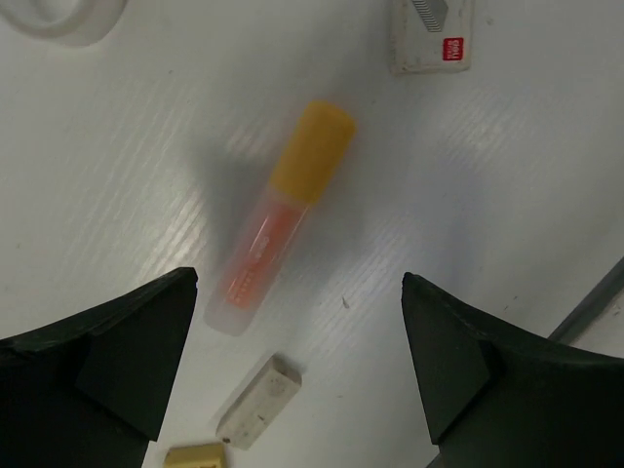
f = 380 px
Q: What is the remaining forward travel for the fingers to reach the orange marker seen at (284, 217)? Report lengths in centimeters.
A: 3.6 cm
